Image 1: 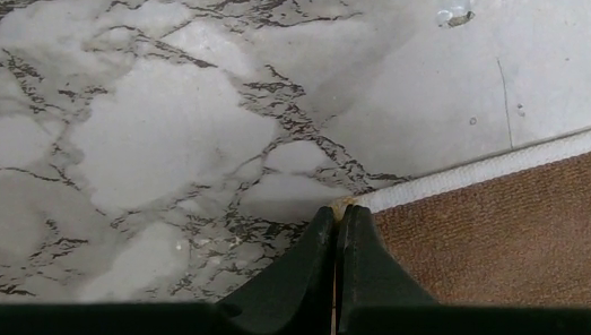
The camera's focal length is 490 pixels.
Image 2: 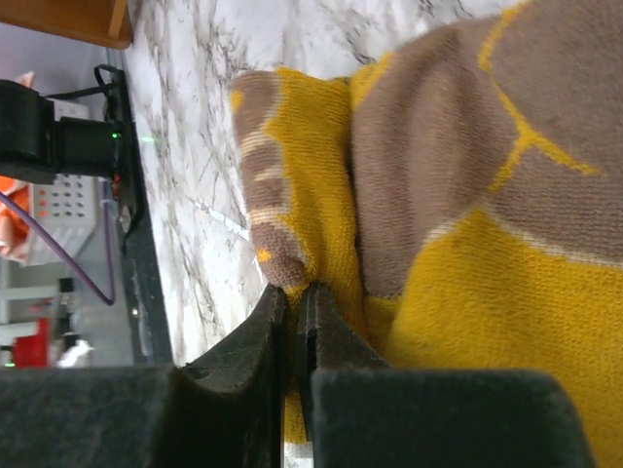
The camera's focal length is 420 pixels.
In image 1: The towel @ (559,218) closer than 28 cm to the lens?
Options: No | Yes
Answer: Yes
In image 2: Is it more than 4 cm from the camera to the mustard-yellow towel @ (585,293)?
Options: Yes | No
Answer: Yes
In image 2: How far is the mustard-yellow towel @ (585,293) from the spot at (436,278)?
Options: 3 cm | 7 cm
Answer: 3 cm
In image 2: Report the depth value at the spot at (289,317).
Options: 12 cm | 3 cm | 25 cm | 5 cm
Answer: 12 cm
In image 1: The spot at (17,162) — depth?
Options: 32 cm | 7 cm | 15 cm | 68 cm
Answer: 15 cm
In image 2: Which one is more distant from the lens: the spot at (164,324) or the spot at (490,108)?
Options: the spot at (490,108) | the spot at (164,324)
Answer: the spot at (164,324)
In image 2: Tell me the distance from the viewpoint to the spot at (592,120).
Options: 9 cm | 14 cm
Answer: 9 cm
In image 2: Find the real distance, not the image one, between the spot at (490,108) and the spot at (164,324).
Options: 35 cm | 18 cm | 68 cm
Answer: 35 cm
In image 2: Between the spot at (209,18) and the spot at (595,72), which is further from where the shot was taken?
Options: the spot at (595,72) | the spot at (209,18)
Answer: the spot at (209,18)
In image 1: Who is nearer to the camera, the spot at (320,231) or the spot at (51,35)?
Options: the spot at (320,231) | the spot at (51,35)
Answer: the spot at (320,231)
